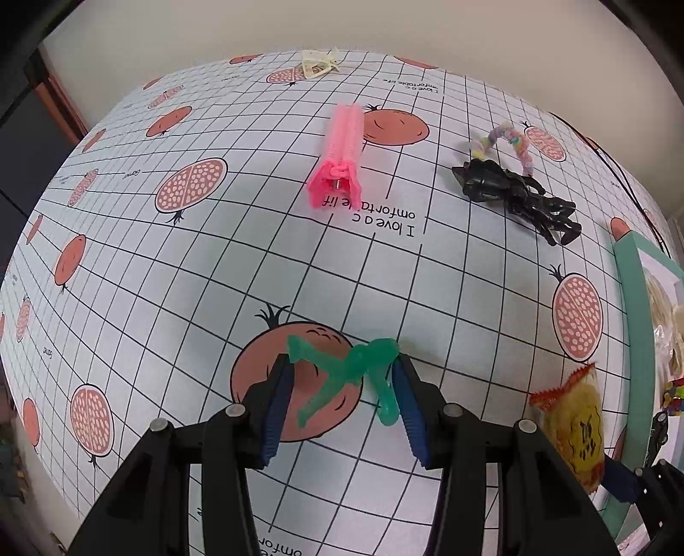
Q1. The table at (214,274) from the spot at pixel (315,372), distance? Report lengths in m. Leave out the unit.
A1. 0.087

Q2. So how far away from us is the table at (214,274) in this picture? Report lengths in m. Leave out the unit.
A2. 0.151

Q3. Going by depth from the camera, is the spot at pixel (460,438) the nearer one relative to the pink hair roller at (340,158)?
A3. yep

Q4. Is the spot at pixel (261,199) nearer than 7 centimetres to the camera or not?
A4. nope

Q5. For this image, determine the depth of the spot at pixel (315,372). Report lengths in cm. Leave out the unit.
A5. 12.9

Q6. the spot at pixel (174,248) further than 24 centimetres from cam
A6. nope

